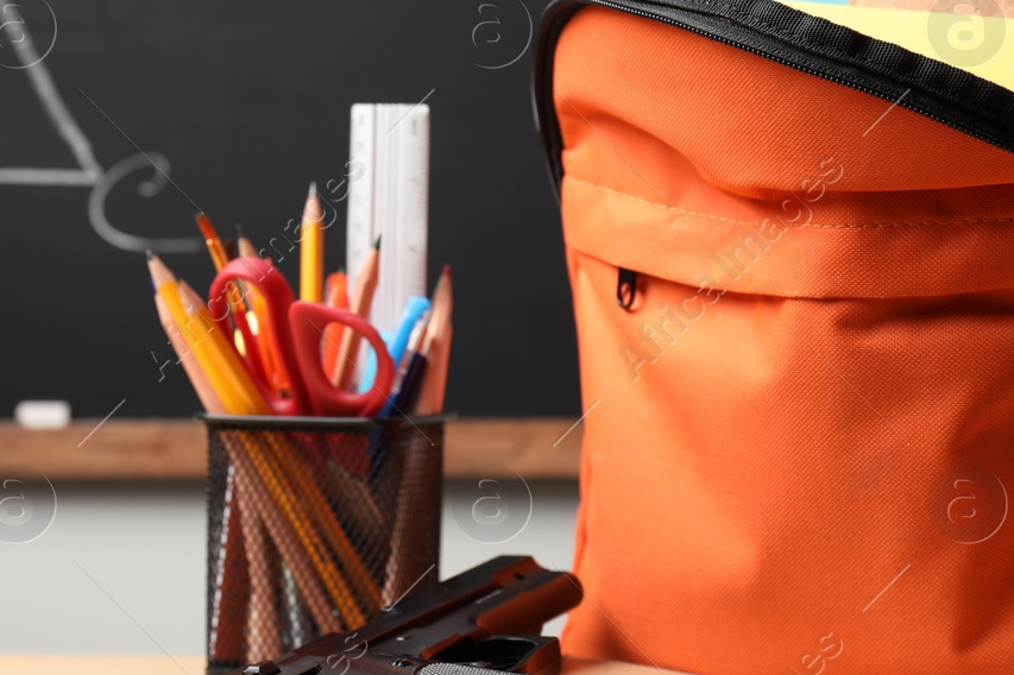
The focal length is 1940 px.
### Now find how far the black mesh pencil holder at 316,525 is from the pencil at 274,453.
3.6 cm

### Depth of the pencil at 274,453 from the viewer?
83.6 cm

